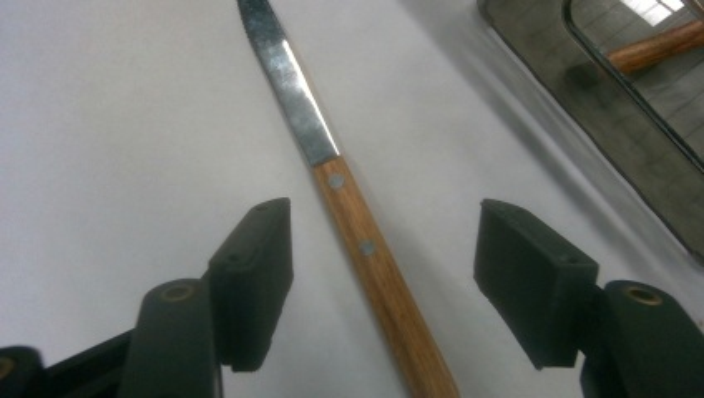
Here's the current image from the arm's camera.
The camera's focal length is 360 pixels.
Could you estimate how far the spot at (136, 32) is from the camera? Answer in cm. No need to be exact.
16

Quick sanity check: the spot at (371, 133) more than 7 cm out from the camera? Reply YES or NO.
YES

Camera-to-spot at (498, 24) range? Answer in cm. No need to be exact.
15

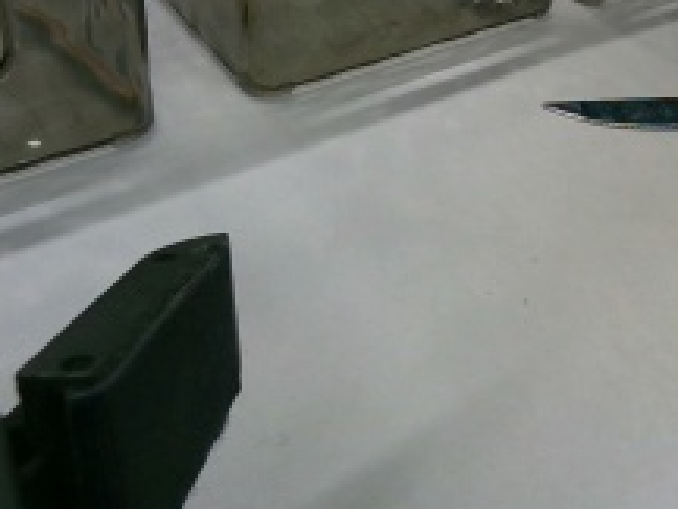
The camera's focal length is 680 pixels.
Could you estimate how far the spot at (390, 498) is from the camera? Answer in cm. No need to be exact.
15

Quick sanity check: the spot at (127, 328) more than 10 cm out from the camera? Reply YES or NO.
NO

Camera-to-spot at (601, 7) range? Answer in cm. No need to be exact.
30

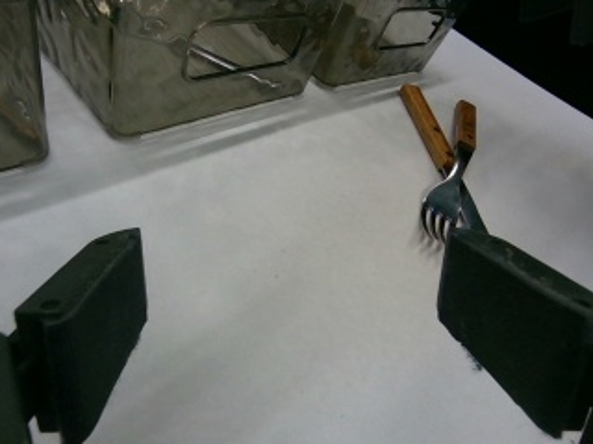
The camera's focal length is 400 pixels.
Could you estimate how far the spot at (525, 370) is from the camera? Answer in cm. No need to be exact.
8

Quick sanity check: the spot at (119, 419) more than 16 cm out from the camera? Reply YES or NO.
NO

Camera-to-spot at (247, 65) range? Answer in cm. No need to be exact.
23

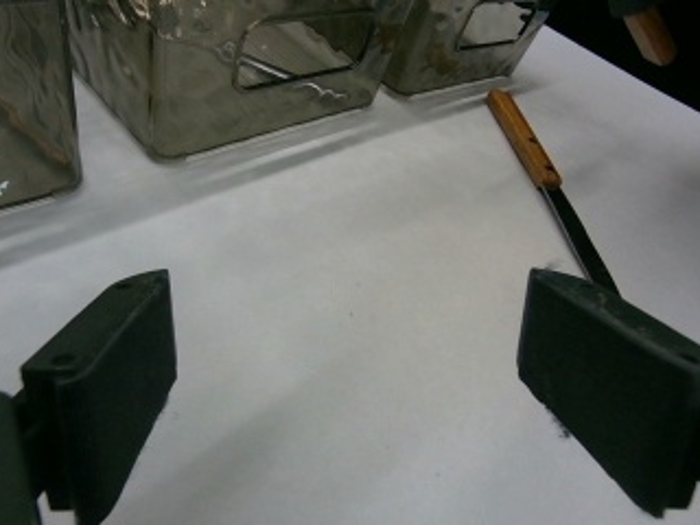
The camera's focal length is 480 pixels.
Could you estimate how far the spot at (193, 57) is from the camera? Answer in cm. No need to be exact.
18

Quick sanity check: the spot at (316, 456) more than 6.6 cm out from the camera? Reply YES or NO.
YES

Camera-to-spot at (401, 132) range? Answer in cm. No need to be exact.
29

